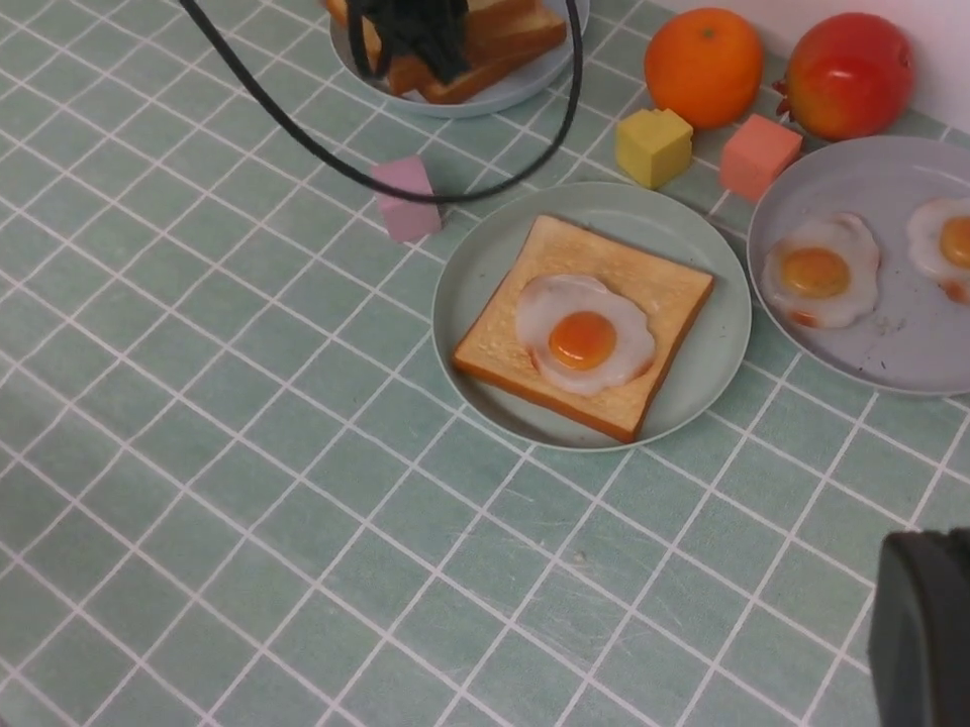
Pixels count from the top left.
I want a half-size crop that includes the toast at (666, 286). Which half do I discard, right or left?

left

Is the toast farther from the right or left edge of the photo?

left

